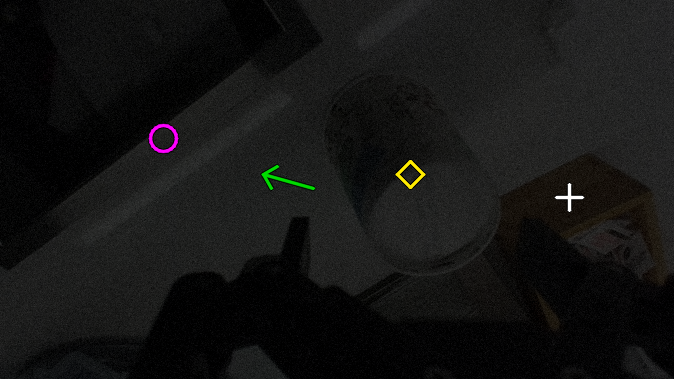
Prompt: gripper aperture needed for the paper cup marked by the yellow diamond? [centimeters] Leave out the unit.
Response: 6.2

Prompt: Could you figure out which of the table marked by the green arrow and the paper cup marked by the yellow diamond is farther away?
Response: table

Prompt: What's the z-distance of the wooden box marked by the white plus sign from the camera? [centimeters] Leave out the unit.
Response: 26.7

